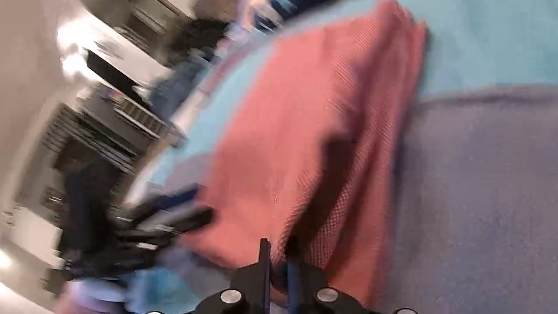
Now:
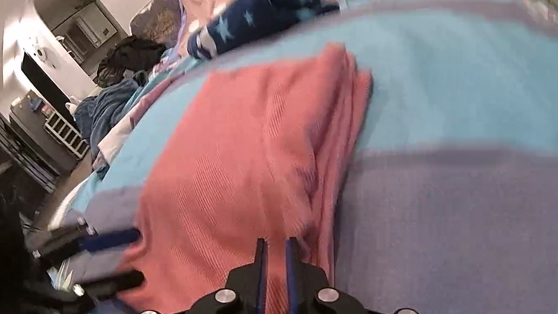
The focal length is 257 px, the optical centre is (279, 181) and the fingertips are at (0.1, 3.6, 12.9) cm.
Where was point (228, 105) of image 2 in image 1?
[292, 67]
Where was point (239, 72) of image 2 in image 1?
[302, 36]
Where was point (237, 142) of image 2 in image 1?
[301, 100]
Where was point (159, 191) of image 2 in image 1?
[227, 155]
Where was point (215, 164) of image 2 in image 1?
[280, 123]
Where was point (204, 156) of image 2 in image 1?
[270, 117]
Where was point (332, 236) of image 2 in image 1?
[389, 180]
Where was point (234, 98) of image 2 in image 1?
[299, 60]
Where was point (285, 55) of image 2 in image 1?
[344, 15]
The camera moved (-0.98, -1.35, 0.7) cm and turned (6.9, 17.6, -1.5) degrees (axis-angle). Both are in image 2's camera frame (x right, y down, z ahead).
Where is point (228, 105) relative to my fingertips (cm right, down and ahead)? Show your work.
Same point in image 1: (292, 67)
Lens distortion: too large to triangulate
Estimated depth ≈ 22.6 cm
Right of the camera ≈ -4.7 cm
Down from the camera ≈ -7.0 cm
Offset = (right, down, depth) − fingertips = (-4.7, -7.0, 22.6) − (0.1, 3.6, 12.9) = (-4.8, -10.6, 9.7) cm
Between the fingers? no
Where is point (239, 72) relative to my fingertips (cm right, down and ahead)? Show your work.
Same point in image 1: (302, 36)
Lens distortion: too large to triangulate
Estimated depth ≈ 26.3 cm
Right of the camera ≈ -4.4 cm
Down from the camera ≈ -12.0 cm
Offset = (right, down, depth) − fingertips = (-4.4, -12.0, 26.3) − (0.1, 3.6, 12.9) = (-4.5, -15.6, 13.4) cm
Between the fingers? no
